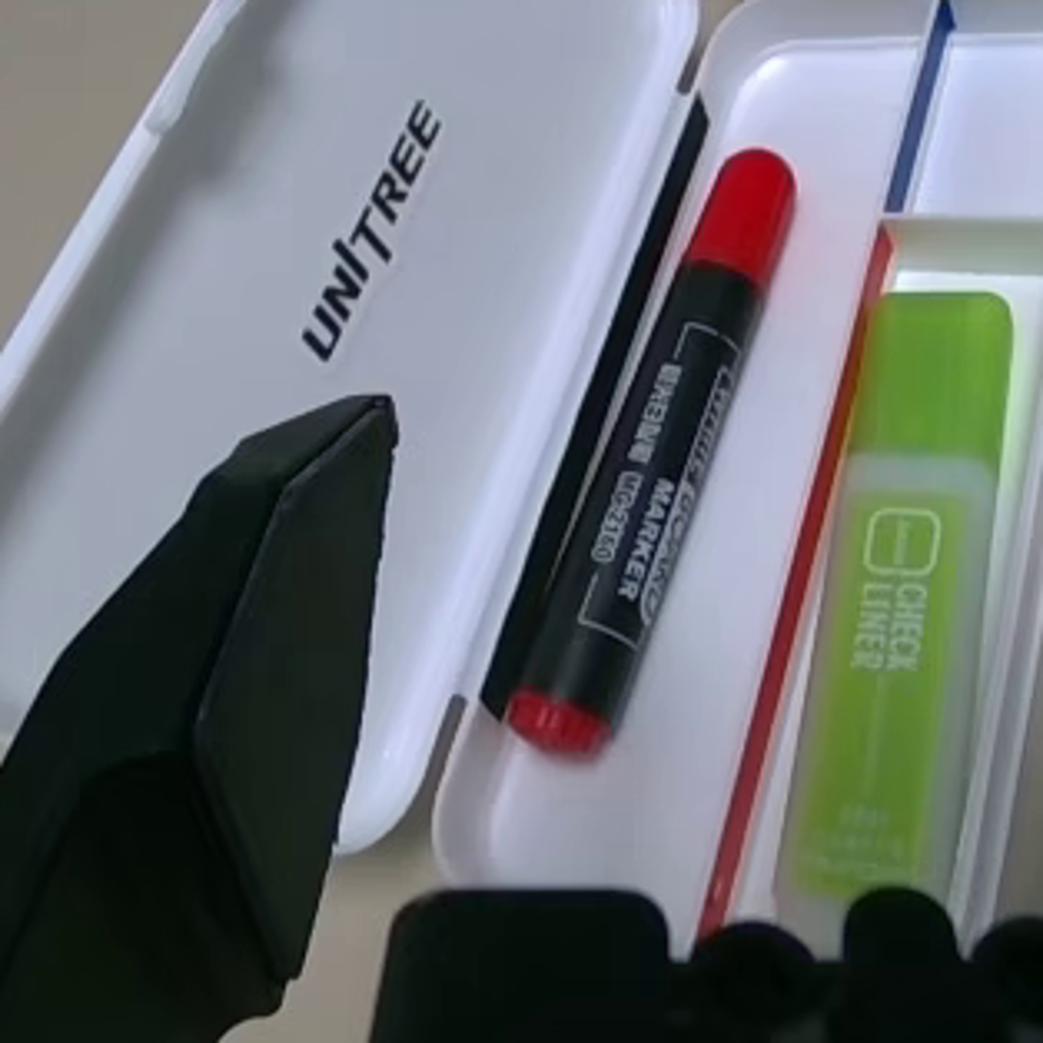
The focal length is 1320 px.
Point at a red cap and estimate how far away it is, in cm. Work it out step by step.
Location: (742, 214)
Endpoints: (707, 201), (785, 227)
Span in pixels = sqrt((785 - 707)^2 + (227 - 201)^2) = 82 px
Actual span ≈ 1.6 cm
Depth = focal length * actual span / span in pixels = 1320 * 1.6 / 82 = 25.8 cm
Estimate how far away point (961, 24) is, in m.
0.282
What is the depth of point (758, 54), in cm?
29.4
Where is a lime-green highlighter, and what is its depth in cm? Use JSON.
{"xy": [905, 582], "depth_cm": 20.7}
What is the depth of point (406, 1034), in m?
0.061
